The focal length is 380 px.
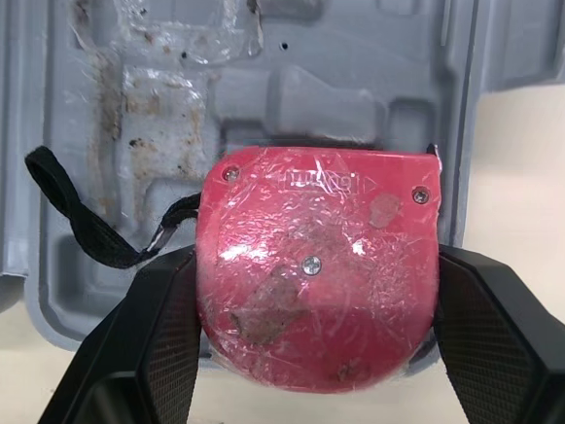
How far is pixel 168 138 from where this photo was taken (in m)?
0.115

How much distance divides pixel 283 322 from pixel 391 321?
0.079ft

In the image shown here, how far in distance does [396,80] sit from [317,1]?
0.106ft

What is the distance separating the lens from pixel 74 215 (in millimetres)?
103

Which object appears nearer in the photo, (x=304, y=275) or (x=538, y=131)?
(x=304, y=275)

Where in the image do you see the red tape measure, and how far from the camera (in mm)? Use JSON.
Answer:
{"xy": [318, 265], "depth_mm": 87}

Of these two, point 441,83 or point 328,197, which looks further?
point 441,83

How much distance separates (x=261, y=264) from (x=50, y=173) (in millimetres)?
64

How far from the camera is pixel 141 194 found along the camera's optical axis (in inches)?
4.58

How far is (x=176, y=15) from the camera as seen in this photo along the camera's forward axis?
11.4 centimetres

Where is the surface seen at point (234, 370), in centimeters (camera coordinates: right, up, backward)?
(-1.1, -3.6, -8.7)

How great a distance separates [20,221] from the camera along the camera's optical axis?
0.110m

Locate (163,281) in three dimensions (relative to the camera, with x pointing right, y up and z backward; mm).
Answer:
(-24, -14, -77)

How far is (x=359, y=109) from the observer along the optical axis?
0.107 metres

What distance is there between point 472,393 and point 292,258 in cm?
4.7

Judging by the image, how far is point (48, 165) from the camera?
10.3 centimetres

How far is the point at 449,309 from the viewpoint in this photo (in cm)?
8.9
